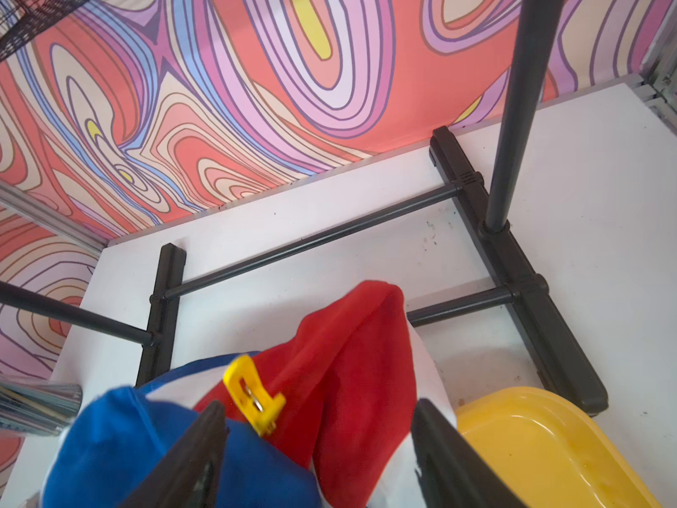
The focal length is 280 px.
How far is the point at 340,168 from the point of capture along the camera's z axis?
1.934 feet

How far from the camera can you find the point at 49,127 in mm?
490

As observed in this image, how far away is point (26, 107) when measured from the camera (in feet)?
1.51

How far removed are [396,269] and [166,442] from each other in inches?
14.38

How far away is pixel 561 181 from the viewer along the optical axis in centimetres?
41.4

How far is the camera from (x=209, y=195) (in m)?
0.65

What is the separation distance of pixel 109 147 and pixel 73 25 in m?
0.20

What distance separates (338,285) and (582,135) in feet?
1.33

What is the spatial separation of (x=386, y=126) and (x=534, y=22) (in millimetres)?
358

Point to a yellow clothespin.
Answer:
(254, 396)

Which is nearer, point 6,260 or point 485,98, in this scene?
point 485,98

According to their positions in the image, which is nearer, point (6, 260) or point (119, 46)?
point (119, 46)

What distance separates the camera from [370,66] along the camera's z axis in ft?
1.47

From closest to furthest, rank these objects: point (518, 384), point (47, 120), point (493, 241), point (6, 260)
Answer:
point (518, 384) → point (493, 241) → point (47, 120) → point (6, 260)

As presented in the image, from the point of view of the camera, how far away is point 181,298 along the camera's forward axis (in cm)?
54.7

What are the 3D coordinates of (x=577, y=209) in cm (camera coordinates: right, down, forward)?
(30.5, -5.3, 38.9)

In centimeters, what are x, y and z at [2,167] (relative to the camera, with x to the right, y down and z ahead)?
(-70.9, -17.1, 54.5)

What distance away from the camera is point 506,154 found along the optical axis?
26.9cm
